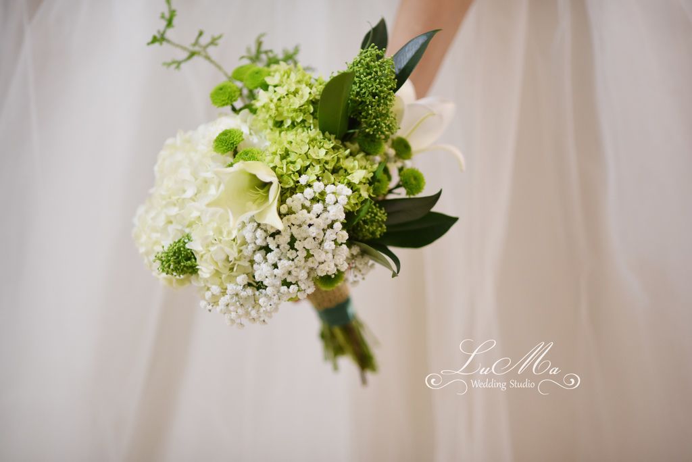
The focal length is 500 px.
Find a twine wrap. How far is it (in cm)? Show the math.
Pixel: (334, 305)
Edges: (314, 291), (352, 319)
Span in pixels = √((352 − 314)² + (319 − 291)²) = 47 px
Actual span ≈ 4.6 cm
Distance from the camera = focal length × actual span / span in pixels = 500 × 4.6 / 47 = 48.9 cm
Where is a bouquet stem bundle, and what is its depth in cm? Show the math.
Pixel: (342, 329)
Edges: (324, 290), (366, 382)
Span in pixels = √((366 − 324)² + (382 − 290)²) = 101 px
Actual span ≈ 11.2 cm
Distance from the camera = focal length × actual span / span in pixels = 500 × 11.2 / 101 = 55.4 cm
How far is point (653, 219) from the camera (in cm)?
49.3
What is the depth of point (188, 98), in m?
0.579
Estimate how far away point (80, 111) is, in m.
0.544
